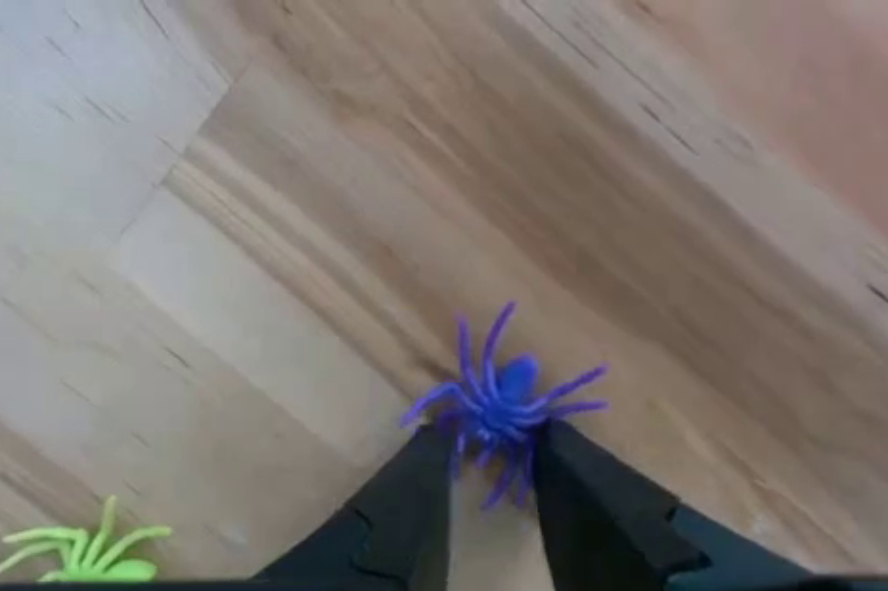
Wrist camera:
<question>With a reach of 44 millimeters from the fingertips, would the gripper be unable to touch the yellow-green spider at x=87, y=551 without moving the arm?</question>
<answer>Yes.</answer>
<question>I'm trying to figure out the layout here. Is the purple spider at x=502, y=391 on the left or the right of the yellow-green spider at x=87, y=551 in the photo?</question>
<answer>Right.</answer>
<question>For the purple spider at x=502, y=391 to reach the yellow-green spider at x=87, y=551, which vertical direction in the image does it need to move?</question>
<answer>Down.</answer>
